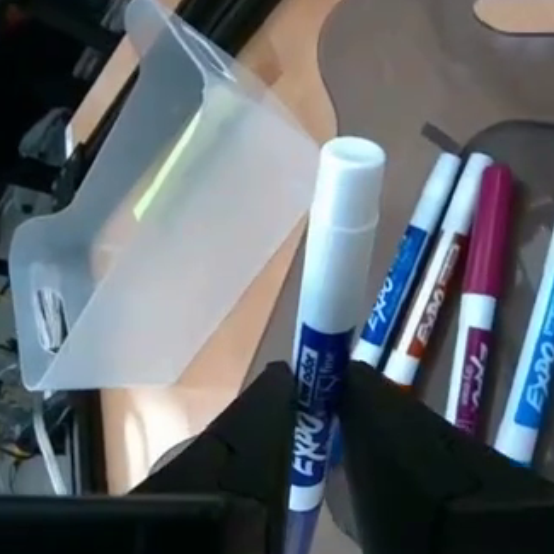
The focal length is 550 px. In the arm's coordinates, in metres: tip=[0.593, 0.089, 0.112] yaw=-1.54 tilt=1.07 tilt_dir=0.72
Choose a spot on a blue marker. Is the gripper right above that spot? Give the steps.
Blue marker: pixel (328, 300)
Spot straight below the gripper: (531, 429)
Gap right in the image ≈ 0.019 m (measured in the arm's xy plane; from this camera angle, the point appears left of the landing spot)
Gap up in the image ≈ 0.007 m
Image right, in the arm's axes = (cos(yaw), sin(yaw)) = (cos(-1.54), sin(-1.54)) = (0.031, -1.000)
Image up, in the arm's axes = (-sin(yaw), cos(yaw)) = (1.000, 0.031)
Move = gap right * image right + gap up * image up = 0.019 * (0.031, -1.000) + 0.007 * (1.000, 0.031) = (0.008, -0.019) m
New position = tip + move = (0.593, 0.089) + (0.008, -0.019) = (0.601, 0.070) m
Distance to move = sqrt(0.008^2 + (-0.019)^2) = 0.021 m
Lined up (within 0.02 m)? 0.021 >= 0.02, so no
